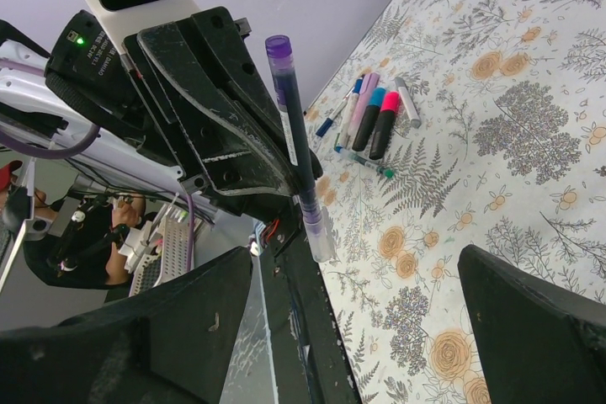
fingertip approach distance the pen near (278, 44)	1.9 inches
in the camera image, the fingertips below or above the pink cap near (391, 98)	below
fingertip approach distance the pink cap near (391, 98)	14.9 inches
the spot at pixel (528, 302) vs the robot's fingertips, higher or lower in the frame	lower
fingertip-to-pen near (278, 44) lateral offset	1.1 inches left
